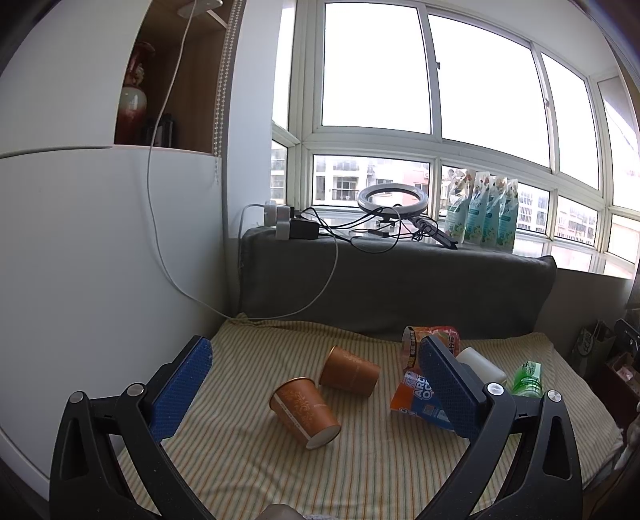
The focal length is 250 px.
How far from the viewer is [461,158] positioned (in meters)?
1.04

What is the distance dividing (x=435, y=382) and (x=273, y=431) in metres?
0.28

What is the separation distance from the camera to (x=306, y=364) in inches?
16.77

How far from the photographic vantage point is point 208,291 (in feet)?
1.72

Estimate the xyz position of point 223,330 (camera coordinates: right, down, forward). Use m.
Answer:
(-0.202, 0.143, 0.506)

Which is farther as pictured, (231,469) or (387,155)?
(387,155)

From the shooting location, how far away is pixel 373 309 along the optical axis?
1.736 feet

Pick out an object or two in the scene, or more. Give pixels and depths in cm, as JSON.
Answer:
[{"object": "grey backrest", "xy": [400, 281], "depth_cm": 50.9}, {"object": "orange-blue packet", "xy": [416, 398], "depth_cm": 27.9}, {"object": "striped cushion", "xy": [247, 472], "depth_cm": 20.8}]

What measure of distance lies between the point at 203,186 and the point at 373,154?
3.121 ft

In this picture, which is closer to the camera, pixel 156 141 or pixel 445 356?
pixel 445 356

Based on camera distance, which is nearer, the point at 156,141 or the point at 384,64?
the point at 156,141

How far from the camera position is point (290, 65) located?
99.0 cm

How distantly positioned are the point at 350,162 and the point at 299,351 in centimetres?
105.7

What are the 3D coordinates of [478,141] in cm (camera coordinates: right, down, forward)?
(91.6, -69.8, 102.6)

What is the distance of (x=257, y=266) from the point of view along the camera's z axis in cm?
56.5

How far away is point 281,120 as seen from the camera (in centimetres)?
102.2

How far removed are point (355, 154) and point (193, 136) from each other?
2.877 feet

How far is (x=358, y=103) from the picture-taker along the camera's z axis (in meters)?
1.08
